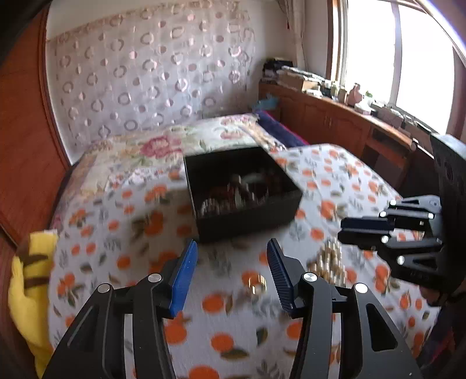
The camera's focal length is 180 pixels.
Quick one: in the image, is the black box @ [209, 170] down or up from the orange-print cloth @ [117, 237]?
up
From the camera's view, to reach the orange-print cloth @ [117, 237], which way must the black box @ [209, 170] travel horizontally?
left
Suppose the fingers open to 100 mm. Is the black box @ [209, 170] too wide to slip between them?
yes
